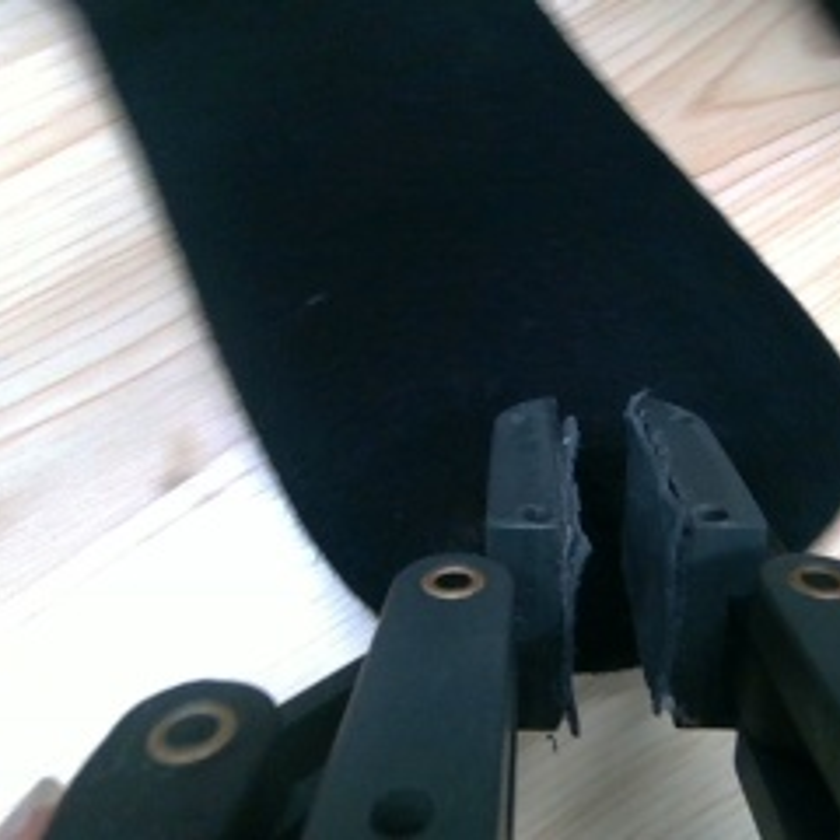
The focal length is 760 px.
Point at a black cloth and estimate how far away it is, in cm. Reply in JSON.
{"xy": [467, 257], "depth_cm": 11.4}
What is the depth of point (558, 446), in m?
0.089
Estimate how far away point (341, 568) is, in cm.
10.9
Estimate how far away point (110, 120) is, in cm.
13.7
